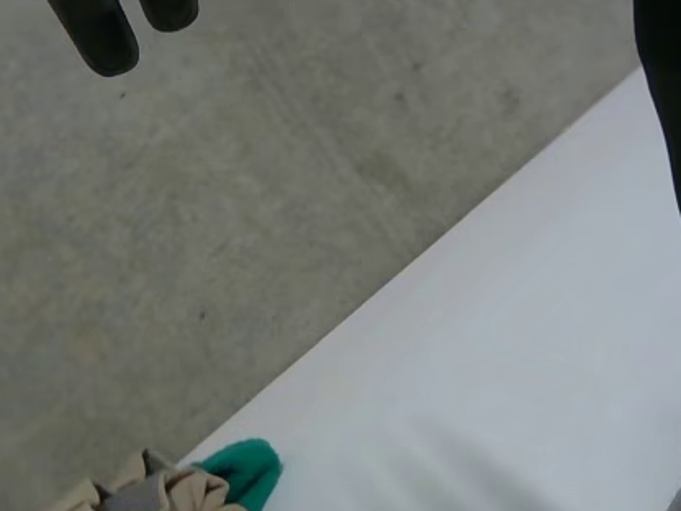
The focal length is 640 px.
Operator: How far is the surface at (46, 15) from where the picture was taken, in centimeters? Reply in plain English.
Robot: The surface at (46, 15) lies at roughly 59.1 cm from the camera.
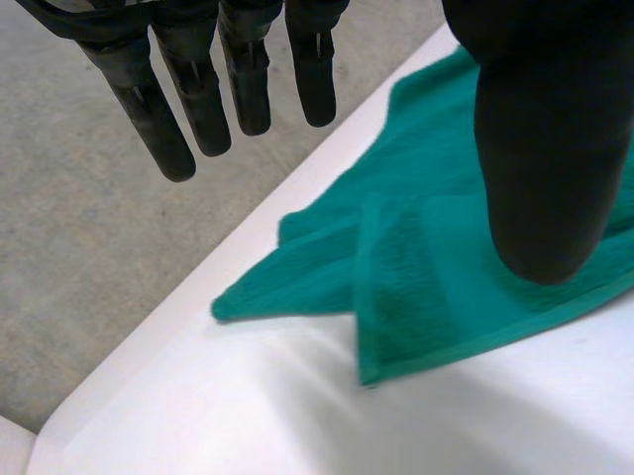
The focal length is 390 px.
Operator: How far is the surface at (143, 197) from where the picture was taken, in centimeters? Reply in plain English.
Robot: The surface at (143, 197) lies at roughly 60.3 cm from the camera.
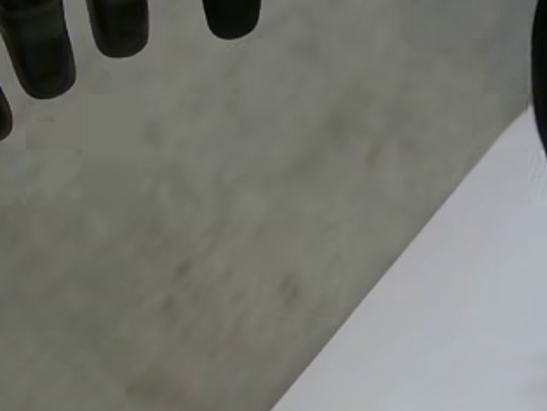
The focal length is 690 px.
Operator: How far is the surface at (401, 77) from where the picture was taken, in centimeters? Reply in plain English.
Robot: The surface at (401, 77) lies at roughly 89.3 cm from the camera.
